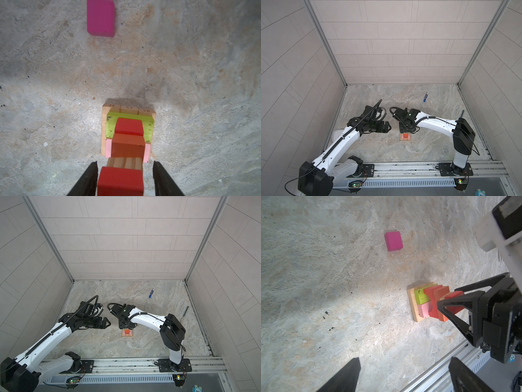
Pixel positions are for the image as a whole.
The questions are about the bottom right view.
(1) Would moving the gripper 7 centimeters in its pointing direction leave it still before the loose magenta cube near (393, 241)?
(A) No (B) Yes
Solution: B
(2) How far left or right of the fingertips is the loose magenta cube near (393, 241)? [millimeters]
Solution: left by 19 millimeters
